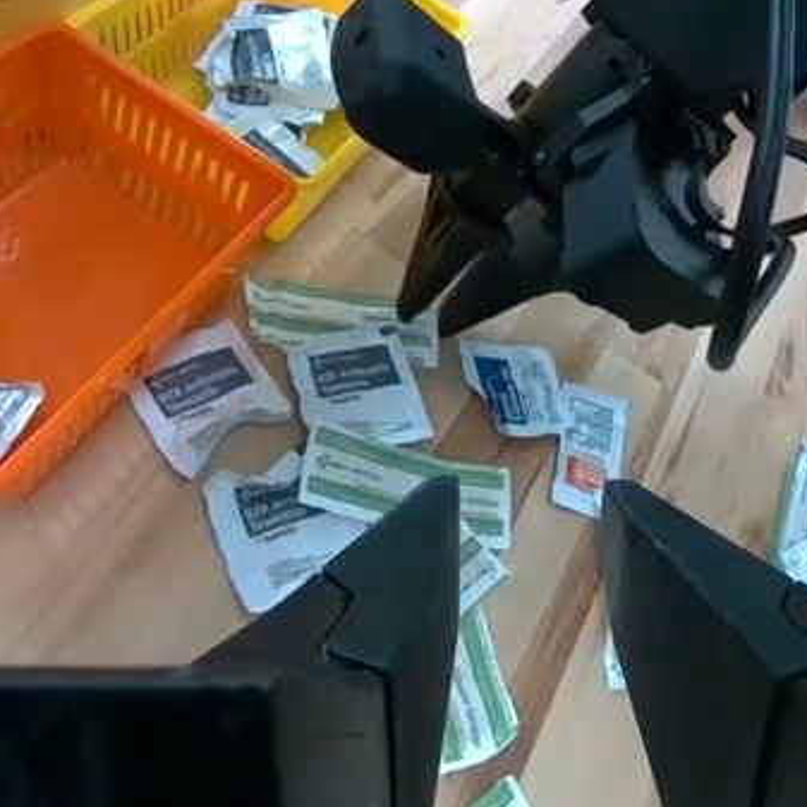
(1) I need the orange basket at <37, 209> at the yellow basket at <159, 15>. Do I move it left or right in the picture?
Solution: right
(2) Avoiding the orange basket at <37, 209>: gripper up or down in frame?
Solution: down
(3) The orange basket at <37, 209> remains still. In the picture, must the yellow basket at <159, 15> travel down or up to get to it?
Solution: down
